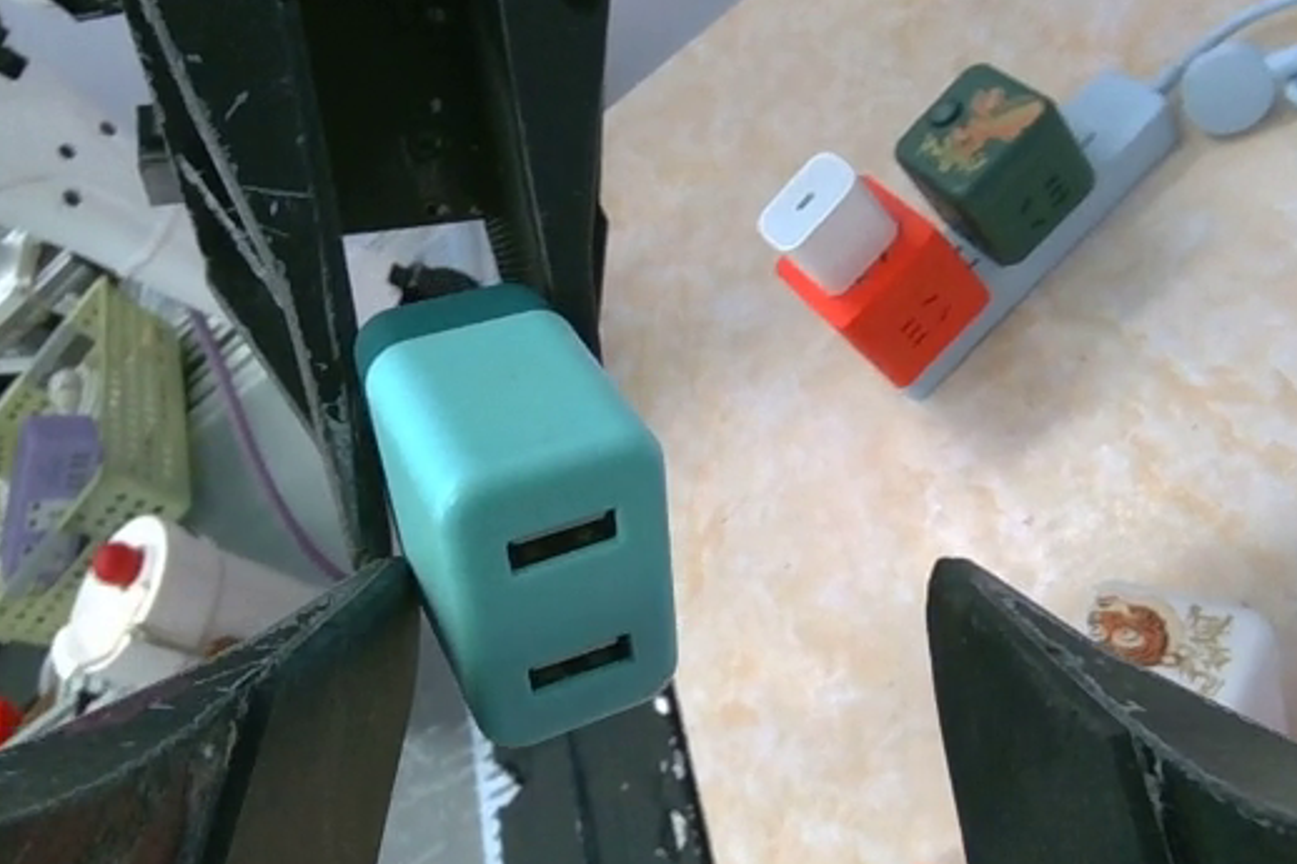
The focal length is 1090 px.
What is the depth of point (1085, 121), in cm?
49.5
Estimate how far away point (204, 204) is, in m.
0.180
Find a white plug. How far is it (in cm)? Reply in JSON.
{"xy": [827, 226], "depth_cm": 43.0}
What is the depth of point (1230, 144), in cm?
47.7
